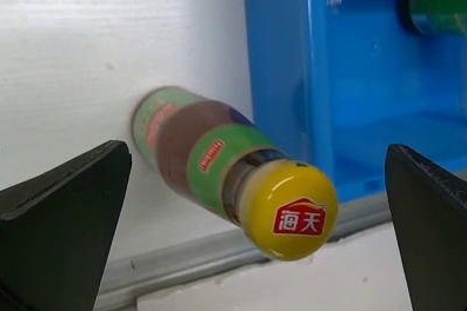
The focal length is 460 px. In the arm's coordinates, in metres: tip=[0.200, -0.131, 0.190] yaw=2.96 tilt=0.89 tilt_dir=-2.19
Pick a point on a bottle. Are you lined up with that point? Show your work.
Bottle: pixel (212, 158)
Where the gripper would land if it went straight down: (189, 123)
Error right in the picture ≈ 0.000 m
Error up in the picture ≈ -0.009 m
Picture right, in the arm's axes = (cos(yaw), sin(yaw)) = (cos(2.96), sin(2.96)) = (-0.984, 0.181)
Picture up, in the arm's axes = (-sin(yaw), cos(yaw)) = (-0.181, -0.984)
Move = error right × picture right + error up × picture up = 0.000 × (-0.984, 0.181) + (-0.009) × (-0.181, -0.984) = (0.002, 0.009) m
Goal = tip + move = (0.200, -0.131) + (0.002, 0.009) = (0.202, -0.122) m
Distance to move = √(0.002² + 0.009²) = 0.009 m
Lined up (within 0.02 m)? 0.009 < 0.02, so yes
